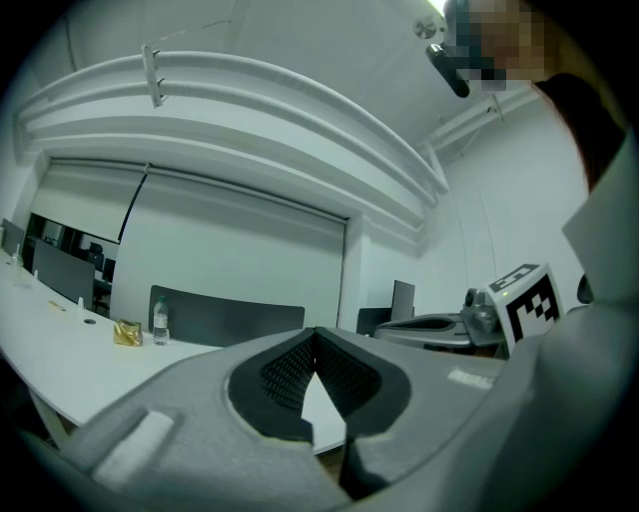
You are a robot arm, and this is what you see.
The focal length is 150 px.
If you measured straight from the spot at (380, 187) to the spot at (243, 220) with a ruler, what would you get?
128.0 centimeters

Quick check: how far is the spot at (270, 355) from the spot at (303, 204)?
127.2 centimeters

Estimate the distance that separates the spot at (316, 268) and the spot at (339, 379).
115.1 centimeters

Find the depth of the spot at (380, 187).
134.6 centimeters

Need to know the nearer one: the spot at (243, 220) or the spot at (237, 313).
the spot at (237, 313)

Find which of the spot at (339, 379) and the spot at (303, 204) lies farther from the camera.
the spot at (303, 204)

